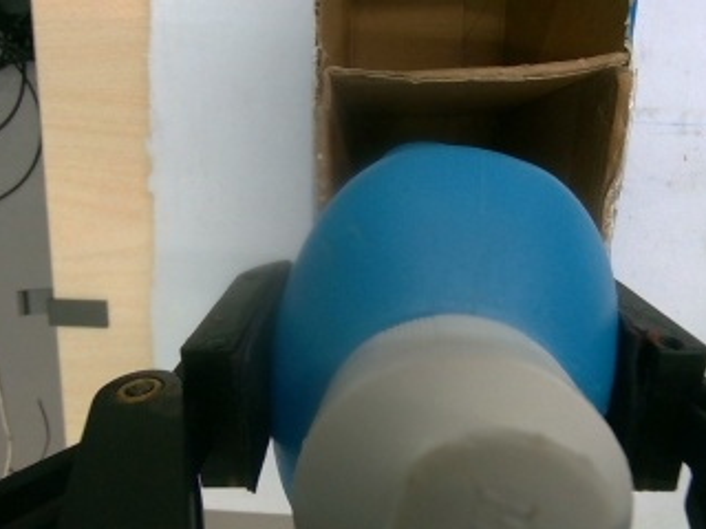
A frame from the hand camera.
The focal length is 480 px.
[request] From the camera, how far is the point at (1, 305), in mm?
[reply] 1190 mm
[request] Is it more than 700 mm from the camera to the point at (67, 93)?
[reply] No
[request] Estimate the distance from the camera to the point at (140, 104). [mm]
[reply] 336 mm
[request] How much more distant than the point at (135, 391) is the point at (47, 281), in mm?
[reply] 1099 mm
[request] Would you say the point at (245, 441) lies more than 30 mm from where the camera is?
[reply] Yes
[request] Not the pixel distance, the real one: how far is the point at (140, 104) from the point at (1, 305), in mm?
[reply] 1128 mm
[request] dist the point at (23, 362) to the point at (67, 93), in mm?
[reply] 1131 mm
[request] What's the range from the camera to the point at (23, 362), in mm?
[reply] 1214 mm
